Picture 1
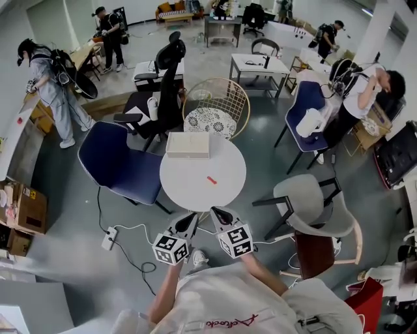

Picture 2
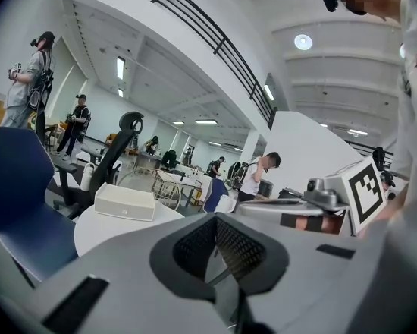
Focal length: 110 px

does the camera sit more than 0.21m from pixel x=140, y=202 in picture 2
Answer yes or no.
Yes.
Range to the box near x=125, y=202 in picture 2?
The camera is 0.4m from the box near x=125, y=202 in picture 2.
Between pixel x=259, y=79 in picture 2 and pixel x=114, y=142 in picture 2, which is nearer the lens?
Looks like pixel x=114, y=142 in picture 2.
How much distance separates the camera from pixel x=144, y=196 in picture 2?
Looks like 0.5m.
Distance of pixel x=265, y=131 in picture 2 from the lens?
Around 3.4m.
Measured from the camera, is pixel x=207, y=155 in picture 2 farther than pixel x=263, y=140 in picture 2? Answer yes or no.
Yes.
